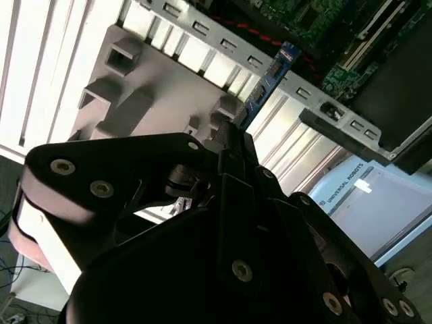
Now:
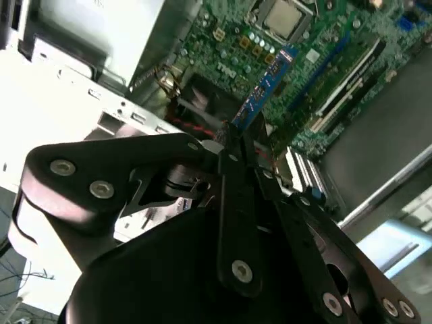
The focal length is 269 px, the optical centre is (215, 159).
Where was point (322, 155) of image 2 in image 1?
[352, 99]
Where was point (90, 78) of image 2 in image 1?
out of view
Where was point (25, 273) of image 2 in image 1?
[18, 266]
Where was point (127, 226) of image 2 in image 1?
hidden
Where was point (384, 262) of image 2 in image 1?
[408, 222]
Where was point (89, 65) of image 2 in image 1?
out of view
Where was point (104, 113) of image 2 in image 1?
[112, 53]
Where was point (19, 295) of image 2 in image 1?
[12, 290]
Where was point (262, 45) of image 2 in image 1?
out of view
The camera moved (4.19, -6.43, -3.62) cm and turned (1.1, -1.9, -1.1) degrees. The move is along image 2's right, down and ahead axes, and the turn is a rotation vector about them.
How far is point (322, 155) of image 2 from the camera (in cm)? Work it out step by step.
In image 1: (352, 99)
Lens distortion: small
With the camera's turn undone = (352, 99) rotated by (-1.1, 1.9, 1.1) degrees = (364, 106)
Disparity in y = 106 − 155 = -49 px
Pixels from centre = 106 − 159 = -53 px
Depth = (focal length × move down − pixels from centre × move ahead) / disparity = (269 × (-6.43) − (-53) × (-3.62)) / (-49) = (-1729.67 − 191.86) / (-49) = -1921.53 / (-49) = 39.2 cm
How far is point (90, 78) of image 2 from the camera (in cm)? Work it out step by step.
In image 1: out of view, so can't triangulate
Depth ≈ 20.5 cm
